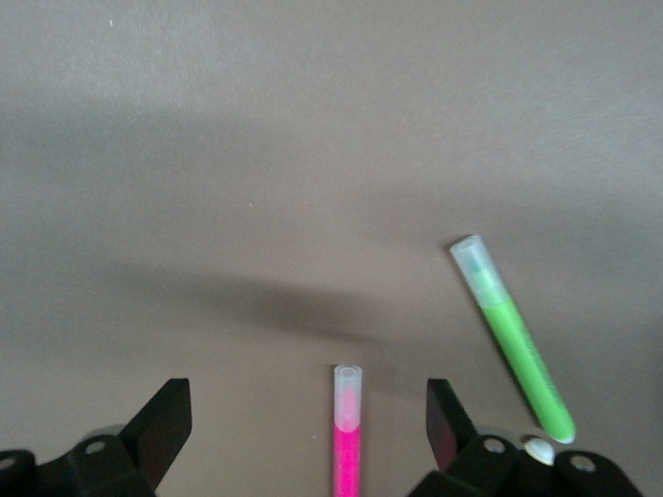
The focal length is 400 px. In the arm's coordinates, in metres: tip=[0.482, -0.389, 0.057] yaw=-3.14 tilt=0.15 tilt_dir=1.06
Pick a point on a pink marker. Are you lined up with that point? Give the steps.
Pink marker: pixel (346, 375)
Spot straight below the gripper: (324, 337)
Error right in the picture ~ 0.012 m
Error up in the picture ~ -0.023 m
Picture right, in the arm's axes = (cos(yaw), sin(yaw)) = (cos(-3.14), sin(-3.14)) = (-1.000, -0.002)
Picture up, in the arm's axes = (-sin(yaw), cos(yaw)) = (0.002, -1.000)
Move = error right * picture right + error up * picture up = 0.012 * (-1.000, -0.002) + (-0.023) * (0.002, -1.000) = (-0.012, 0.023) m
Goal = tip + move = (0.482, -0.389) + (-0.012, 0.023) = (0.470, -0.366) m
Length of the move = sqrt((-0.012)**2 + 0.023**2) = 0.026 m
Lined up (within 0.02 m)? 0.026 >= 0.02, so no
